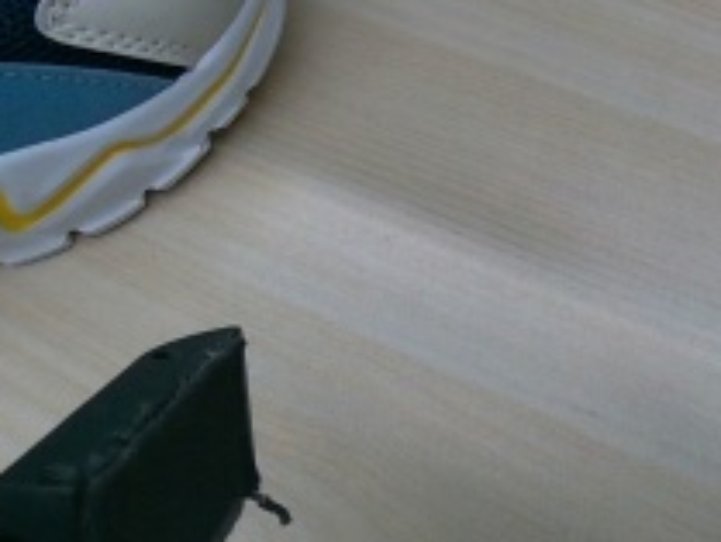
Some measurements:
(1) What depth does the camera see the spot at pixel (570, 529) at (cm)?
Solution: 14 cm from the camera.
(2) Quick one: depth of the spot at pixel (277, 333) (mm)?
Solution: Roughly 167 mm from the viewpoint.
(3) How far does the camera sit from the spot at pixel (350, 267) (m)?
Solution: Maybe 0.17 m.
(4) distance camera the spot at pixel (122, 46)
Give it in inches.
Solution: About 7 in from the camera.
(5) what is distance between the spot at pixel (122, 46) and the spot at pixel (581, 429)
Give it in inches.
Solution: I'd say 5 in.
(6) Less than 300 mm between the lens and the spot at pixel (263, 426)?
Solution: yep
